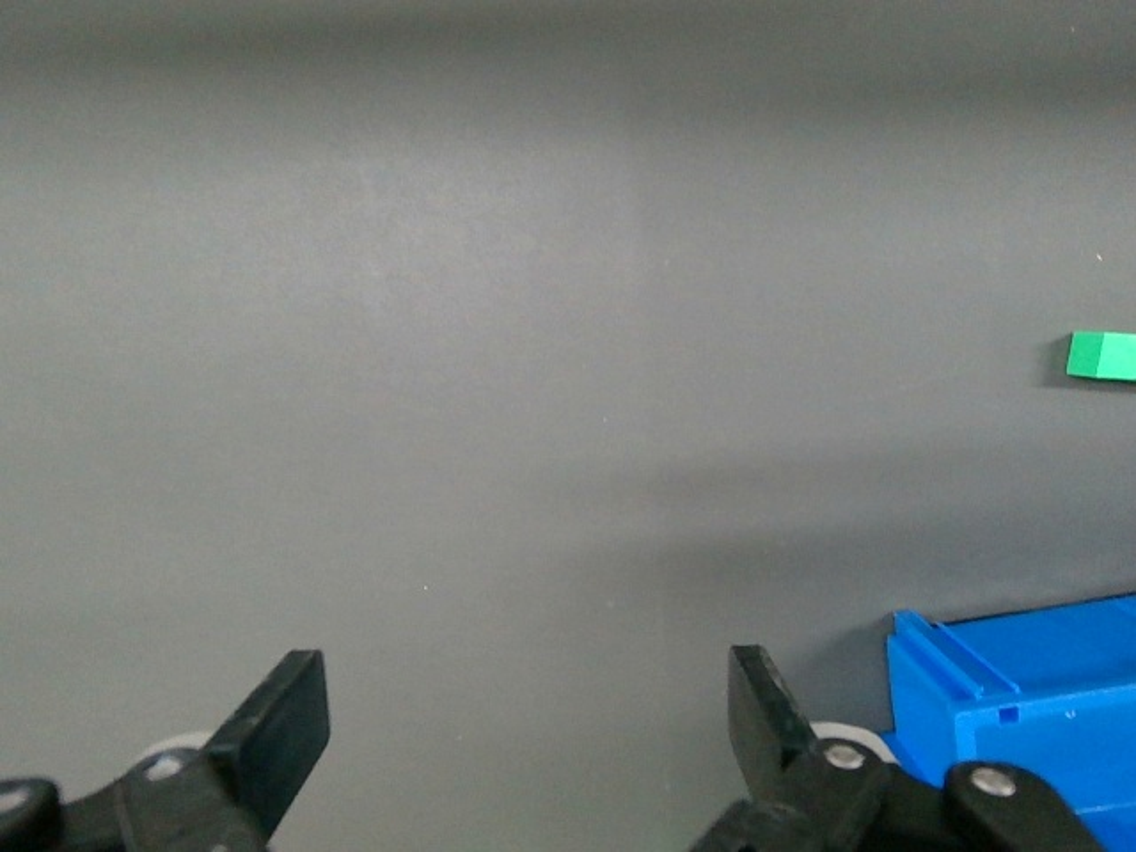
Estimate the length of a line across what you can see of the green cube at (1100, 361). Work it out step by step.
Actual size: about 3.9 cm
Opposite edges: (1100, 331), (1100, 380)
Apparent size = 380 - 331 = 49 px
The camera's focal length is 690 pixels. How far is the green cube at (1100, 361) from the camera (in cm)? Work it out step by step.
Distance from the camera = focal length * actual size / apparent size = 690 * 3.9 / 49 = 54.9 cm
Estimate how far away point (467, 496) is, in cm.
58.2
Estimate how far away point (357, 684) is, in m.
0.608
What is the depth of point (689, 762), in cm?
62.1
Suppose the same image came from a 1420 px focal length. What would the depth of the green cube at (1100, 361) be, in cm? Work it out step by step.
Distance from the camera = focal length * actual size / apparent size = 1420 * 3.9 / 49 = 113.0 cm
